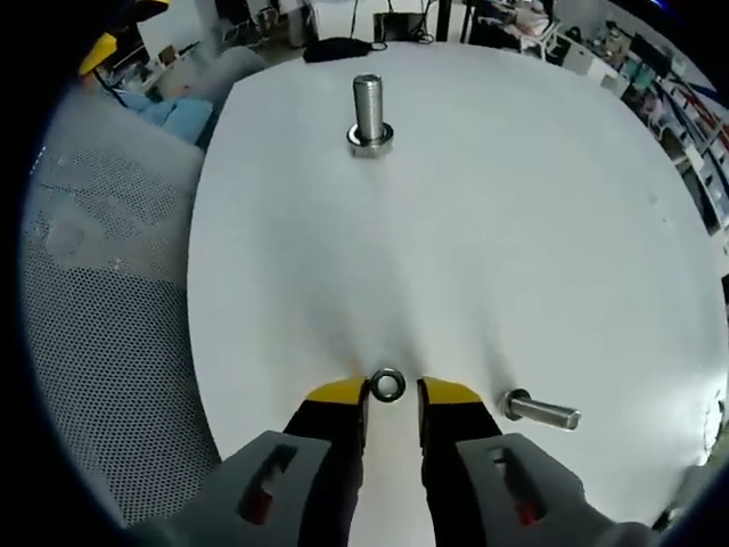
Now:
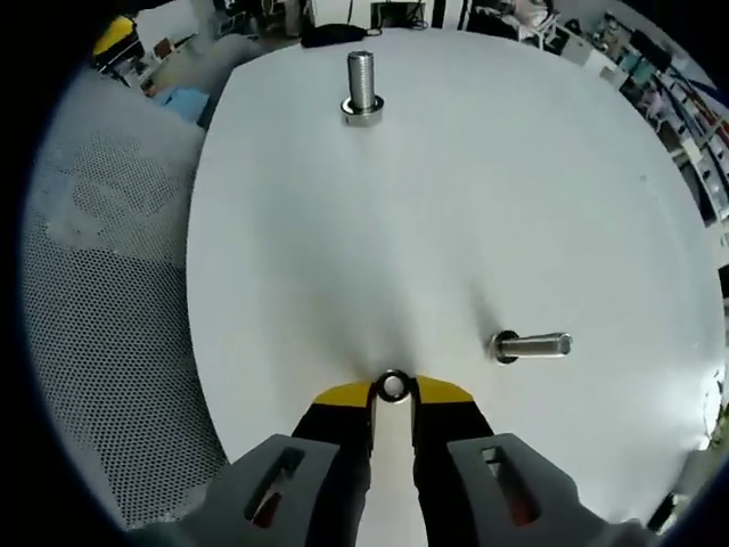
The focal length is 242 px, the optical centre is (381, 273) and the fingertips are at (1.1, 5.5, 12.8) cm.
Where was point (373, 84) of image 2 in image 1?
[381, 113]
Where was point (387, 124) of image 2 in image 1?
[396, 154]
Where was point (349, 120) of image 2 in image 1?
[356, 151]
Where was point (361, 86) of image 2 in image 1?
[369, 114]
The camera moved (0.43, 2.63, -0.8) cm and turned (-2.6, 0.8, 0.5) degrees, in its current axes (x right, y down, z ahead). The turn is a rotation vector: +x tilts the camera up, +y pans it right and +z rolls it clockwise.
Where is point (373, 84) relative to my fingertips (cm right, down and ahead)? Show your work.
Match in image 1: (381, 113)
Lens distortion: too large to triangulate
Estimated depth ≈ 14.4 cm
Right of the camera ≈ -0.7 cm
Down from the camera ≈ -14.6 cm
From the fingertips = (right, down, depth) - fingertips = (-0.7, -14.6, 14.4) - (1.1, 5.5, 12.8) = (-1.8, -20.1, 1.6) cm
Between the fingers? no
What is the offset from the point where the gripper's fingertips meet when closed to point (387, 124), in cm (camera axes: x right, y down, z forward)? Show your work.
Match in image 1: (396, 154)
Lens distortion: too large to triangulate
Estimated depth ≈ 17.7 cm
Right of the camera ≈ 0.5 cm
Down from the camera ≈ -12.7 cm
From the fingertips = (right, down, depth) - fingertips = (0.5, -12.7, 17.7) - (1.1, 5.5, 12.8) = (-0.6, -18.2, 4.9) cm
Between the fingers? no
